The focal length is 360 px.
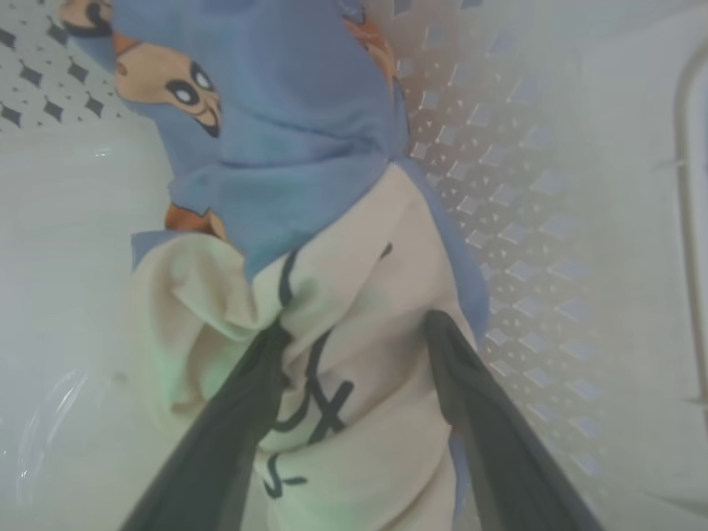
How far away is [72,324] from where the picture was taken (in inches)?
5.68

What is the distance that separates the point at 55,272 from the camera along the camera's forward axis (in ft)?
0.47

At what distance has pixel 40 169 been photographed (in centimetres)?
14.0

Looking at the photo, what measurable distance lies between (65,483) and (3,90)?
14.4 centimetres

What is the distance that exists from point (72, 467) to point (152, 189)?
4.63 inches

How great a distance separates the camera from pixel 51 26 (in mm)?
101

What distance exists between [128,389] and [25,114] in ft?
0.35

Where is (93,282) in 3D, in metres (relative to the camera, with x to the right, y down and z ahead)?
(-0.105, 0.007, 0.148)

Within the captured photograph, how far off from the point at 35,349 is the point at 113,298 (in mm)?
33

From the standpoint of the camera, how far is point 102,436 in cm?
14.4

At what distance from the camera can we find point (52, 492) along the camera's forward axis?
137 mm

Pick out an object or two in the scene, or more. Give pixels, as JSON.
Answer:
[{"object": "clothes", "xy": [312, 147]}]

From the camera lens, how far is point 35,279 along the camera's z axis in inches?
5.55

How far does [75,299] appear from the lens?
145 mm

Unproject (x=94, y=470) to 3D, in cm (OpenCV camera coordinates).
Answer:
(-10.5, 8.3, 14.2)
